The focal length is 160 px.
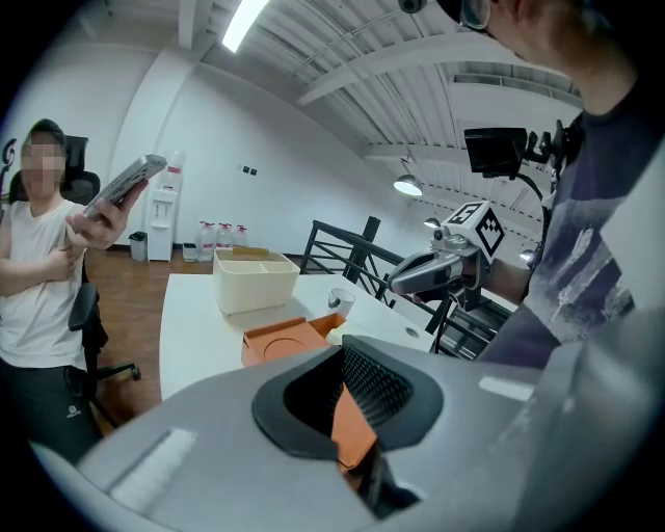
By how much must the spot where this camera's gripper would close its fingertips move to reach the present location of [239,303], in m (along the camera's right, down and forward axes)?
(-0.233, 0.039, 0.221)

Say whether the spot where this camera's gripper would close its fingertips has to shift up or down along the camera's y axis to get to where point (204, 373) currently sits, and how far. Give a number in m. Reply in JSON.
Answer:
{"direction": "down", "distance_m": 0.129}

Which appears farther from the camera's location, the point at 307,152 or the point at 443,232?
the point at 307,152

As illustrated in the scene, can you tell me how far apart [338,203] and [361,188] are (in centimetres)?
73.0

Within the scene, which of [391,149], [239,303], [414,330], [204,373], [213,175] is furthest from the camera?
[391,149]

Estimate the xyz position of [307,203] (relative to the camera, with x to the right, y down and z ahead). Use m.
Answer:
(-0.492, -1.078, 2.614)

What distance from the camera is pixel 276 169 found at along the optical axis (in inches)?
83.07

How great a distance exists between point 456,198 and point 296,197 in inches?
146.47

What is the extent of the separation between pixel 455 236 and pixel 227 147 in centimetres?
262.3

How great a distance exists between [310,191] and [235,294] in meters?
2.64

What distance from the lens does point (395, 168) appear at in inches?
132.32

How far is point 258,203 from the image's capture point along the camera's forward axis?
211.8cm

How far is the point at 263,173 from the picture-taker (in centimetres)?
200.6

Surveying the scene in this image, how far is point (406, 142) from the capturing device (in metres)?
2.33

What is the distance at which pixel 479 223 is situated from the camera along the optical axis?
160 millimetres

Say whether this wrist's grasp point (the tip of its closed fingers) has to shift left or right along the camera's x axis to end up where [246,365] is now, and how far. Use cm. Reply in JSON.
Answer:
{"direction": "left", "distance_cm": 16.1}

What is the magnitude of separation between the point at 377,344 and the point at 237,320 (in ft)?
1.20

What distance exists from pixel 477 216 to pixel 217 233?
245.6 cm

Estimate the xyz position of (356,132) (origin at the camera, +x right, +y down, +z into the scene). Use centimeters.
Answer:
(44.3, -270.9, 263.7)

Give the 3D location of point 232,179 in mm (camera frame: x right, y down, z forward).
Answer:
(-1414, -1176, 1774)

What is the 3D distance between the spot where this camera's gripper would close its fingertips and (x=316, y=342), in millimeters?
203

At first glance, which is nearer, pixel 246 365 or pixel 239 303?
pixel 246 365

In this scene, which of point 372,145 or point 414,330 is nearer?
point 414,330

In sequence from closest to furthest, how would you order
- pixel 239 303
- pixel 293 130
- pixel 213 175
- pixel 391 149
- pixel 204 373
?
pixel 204 373
pixel 239 303
pixel 213 175
pixel 293 130
pixel 391 149

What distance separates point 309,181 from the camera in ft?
8.18

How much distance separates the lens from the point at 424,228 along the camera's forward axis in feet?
13.52

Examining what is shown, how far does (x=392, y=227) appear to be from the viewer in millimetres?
4447
